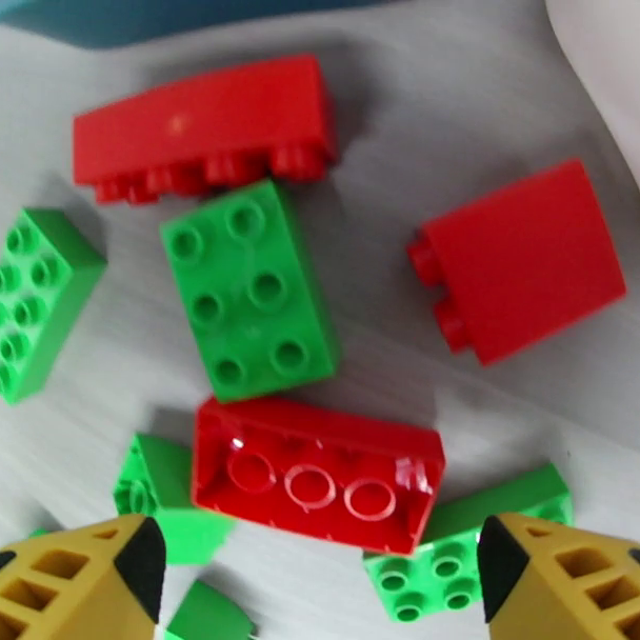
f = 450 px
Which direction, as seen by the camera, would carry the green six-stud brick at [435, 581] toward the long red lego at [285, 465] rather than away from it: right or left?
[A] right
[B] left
B
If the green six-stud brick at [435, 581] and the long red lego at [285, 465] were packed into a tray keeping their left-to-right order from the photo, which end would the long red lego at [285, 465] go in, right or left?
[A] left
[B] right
A
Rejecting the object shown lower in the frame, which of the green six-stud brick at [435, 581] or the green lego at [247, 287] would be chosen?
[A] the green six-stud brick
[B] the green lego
B
